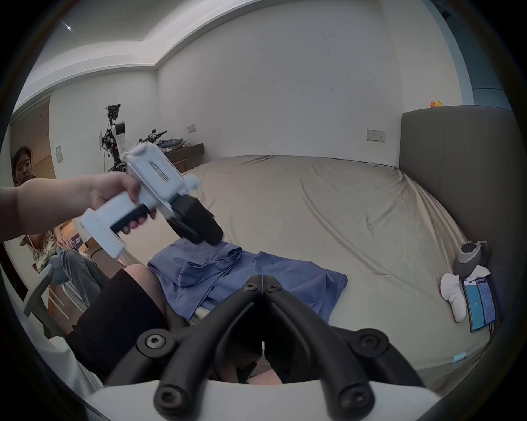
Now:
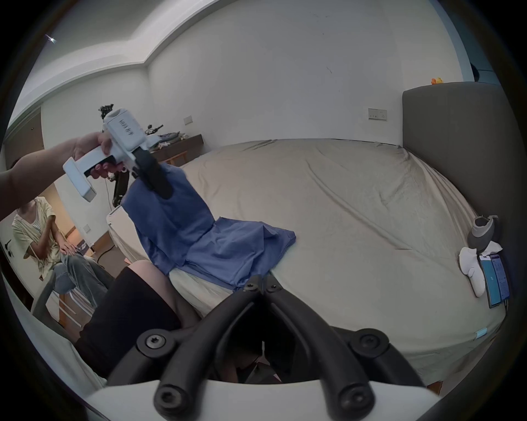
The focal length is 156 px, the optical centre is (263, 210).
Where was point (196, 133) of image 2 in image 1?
[198, 141]
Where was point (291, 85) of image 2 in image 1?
[293, 103]
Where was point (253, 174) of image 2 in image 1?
[248, 191]
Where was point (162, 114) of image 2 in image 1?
[167, 119]
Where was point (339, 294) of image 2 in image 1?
hidden
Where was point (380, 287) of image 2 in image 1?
[353, 309]
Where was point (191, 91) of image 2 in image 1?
[196, 100]
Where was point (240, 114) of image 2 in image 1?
[242, 127]
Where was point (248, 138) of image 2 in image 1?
[248, 151]
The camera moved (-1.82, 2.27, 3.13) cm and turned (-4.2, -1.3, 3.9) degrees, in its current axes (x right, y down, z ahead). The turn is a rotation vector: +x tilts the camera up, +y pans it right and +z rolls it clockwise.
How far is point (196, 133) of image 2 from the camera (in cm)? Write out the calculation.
In image 1: (198, 141)
Lens distortion: too large to triangulate
Estimated depth ≈ 180.2 cm
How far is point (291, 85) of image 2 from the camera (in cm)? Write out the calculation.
In image 1: (293, 103)
Lens distortion: too large to triangulate
Estimated depth ≈ 109.2 cm
